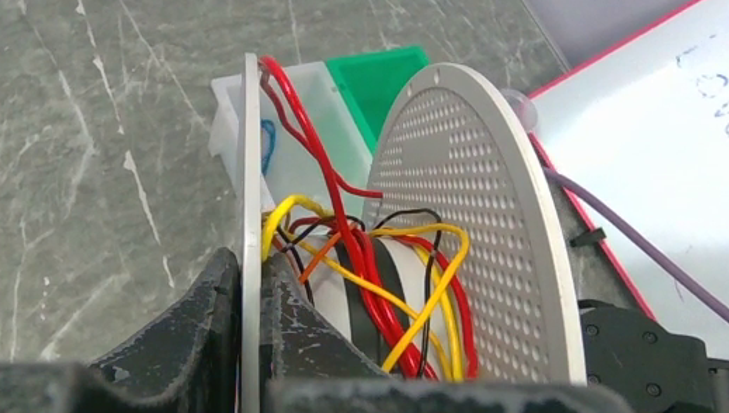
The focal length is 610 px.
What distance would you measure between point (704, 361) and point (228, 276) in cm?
29.1

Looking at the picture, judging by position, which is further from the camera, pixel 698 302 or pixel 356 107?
pixel 698 302

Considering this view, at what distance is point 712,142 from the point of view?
697 millimetres

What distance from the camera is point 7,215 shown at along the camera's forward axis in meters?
0.491

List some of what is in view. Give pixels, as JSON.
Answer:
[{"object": "cables", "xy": [375, 270]}]

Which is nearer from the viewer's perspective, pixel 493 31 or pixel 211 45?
pixel 211 45

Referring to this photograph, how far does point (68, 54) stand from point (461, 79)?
1.745 feet

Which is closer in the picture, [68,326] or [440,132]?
[440,132]

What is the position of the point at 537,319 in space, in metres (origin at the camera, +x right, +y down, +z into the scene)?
(0.036, 0.024, 0.135)

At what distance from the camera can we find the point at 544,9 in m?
0.953

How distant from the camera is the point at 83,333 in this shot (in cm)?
47.7

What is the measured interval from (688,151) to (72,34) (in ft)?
2.199

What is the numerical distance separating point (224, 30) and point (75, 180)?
25.2 cm

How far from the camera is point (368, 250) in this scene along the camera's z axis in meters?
0.180

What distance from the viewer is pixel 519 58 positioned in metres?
0.844

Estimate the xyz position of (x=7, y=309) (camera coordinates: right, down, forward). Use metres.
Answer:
(-0.290, 0.085, 0.460)

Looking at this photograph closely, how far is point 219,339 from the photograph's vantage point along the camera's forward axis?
92 millimetres

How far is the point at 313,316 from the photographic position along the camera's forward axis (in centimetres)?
10.1
